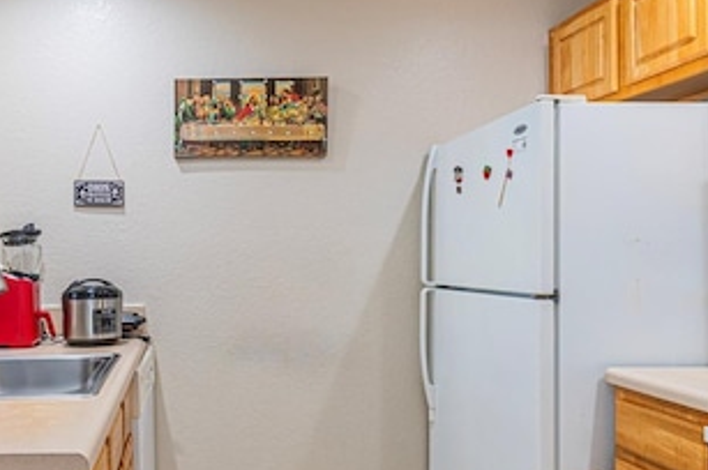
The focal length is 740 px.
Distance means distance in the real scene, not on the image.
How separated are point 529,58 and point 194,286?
5.52 ft

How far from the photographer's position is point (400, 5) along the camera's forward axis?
322cm

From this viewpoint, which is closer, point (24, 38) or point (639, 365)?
point (639, 365)

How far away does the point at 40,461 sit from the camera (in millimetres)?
1043

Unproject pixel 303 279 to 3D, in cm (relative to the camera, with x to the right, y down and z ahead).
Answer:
(-22, 19, 309)

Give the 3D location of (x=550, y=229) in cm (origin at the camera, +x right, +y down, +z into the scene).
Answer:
(53, -1, 219)

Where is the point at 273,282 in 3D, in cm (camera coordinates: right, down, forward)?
(-34, 20, 307)

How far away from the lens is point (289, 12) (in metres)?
3.14

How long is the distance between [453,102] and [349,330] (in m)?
1.04

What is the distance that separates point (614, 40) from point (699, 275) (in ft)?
3.23

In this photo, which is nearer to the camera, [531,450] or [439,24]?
[531,450]

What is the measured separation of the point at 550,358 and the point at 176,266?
154 cm

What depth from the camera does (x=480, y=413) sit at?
100 inches

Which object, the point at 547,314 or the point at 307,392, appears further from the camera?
the point at 307,392

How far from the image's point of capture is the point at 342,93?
3160 mm

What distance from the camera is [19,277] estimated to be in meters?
2.50

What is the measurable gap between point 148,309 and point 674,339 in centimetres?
188

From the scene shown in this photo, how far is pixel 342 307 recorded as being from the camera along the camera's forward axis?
3.11 meters

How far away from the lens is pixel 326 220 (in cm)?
312

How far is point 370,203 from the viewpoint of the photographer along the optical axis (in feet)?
10.3

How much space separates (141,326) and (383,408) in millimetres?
1066
